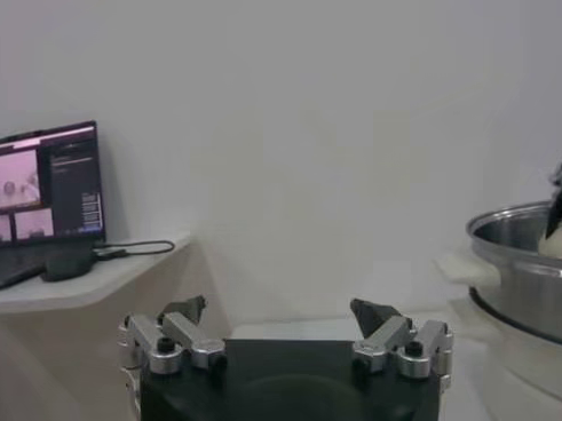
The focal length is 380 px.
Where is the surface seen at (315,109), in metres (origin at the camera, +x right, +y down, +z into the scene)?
(0.064, -0.190, 0.719)

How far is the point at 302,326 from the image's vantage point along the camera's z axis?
731mm

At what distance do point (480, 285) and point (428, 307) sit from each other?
38.5cm

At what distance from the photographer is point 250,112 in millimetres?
740

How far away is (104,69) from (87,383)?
711mm

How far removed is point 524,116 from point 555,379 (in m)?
0.502

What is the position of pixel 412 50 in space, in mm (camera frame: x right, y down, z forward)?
(233, -283, 684)

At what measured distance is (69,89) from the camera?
80.0 cm

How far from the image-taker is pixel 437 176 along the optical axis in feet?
2.276

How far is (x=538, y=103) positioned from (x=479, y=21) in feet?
0.567

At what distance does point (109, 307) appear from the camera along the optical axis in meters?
0.820

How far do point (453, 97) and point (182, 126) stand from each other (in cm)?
51.3

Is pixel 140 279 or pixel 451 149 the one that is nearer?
pixel 451 149

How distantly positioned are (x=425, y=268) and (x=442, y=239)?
6.1 cm

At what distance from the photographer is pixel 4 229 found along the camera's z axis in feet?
2.622

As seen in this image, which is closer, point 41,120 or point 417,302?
point 417,302

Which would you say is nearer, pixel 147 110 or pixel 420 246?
pixel 420 246

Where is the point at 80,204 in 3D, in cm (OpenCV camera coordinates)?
(-41.9, -1.3, 76.7)

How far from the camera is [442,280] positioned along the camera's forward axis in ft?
2.313

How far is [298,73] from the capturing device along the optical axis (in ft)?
2.360

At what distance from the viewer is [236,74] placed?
2.423 ft
